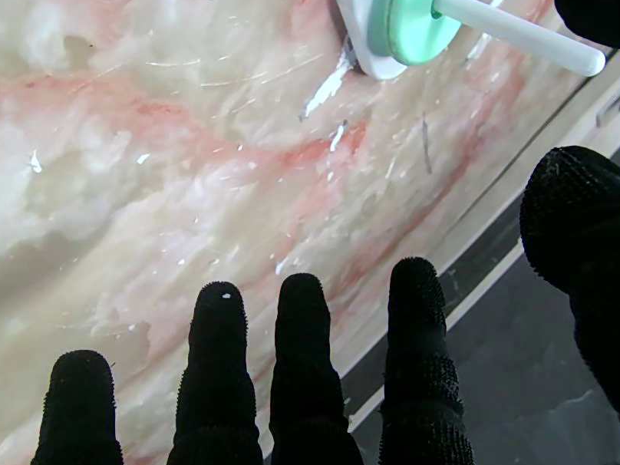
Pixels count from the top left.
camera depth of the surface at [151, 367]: 26 centimetres
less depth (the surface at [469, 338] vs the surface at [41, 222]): the surface at [41, 222]
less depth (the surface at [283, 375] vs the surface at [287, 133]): the surface at [283, 375]
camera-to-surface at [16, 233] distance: 15 centimetres
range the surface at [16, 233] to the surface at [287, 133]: 12 centimetres
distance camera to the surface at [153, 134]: 16 centimetres
